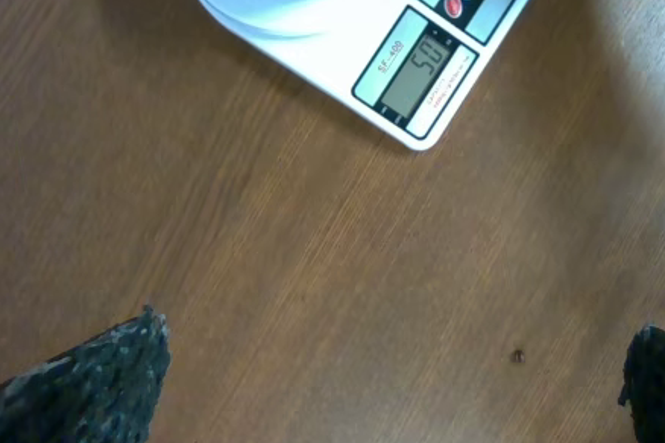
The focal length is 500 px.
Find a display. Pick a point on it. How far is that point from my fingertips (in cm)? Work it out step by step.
Where the fingertips would meet: pixel (399, 349), depth ~ 9.5 cm
Display: pixel (422, 67), depth ~ 31.2 cm
Forward = object depth - fingertip depth = 31.2 - 9.5 = 21.7 cm
Right of the fingertips ~ 1.2 cm
Down from the fingertips ~ -10.2 cm
Straight-line distance = sqrt(forward**2 + right**2 + down**2) = sqrt(21.7**2 + 1.2**2 + (-10.2)**2) = 24.0 cm
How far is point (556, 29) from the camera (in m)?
0.333
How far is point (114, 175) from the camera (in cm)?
32.5
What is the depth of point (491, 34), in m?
0.317
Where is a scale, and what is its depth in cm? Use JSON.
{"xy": [389, 38], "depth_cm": 30.9}
